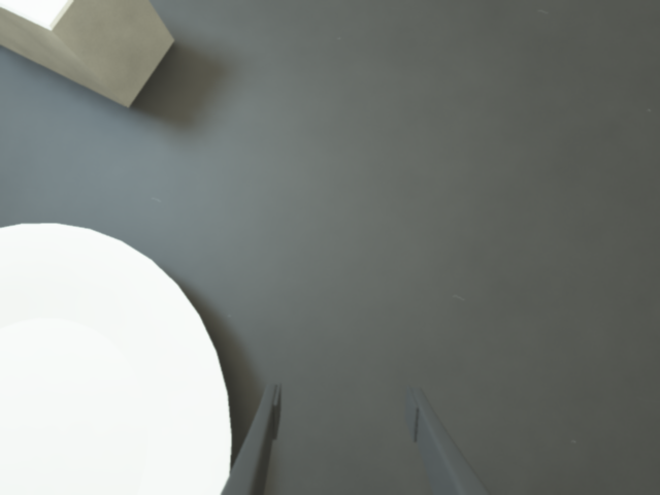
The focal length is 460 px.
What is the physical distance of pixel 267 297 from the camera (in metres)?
0.246

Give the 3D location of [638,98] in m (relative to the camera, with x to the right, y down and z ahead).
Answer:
(0.169, -0.082, 0.251)

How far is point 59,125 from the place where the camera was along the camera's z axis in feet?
0.942

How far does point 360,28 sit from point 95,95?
172 millimetres

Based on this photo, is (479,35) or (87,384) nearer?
(87,384)

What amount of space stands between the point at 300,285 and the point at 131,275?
0.088 meters

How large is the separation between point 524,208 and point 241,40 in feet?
0.651

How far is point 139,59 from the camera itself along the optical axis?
0.274 metres

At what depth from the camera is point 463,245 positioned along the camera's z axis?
9.49 inches

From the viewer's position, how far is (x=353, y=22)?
28.2 centimetres

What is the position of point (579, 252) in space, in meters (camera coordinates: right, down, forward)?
(0.128, 0.002, 0.234)

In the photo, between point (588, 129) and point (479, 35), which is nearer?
point (588, 129)

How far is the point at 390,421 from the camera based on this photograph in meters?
0.224

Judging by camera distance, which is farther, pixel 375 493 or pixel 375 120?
pixel 375 120

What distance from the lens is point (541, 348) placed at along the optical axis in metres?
0.225

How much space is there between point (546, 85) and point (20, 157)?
0.318 meters

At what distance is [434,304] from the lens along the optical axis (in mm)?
235

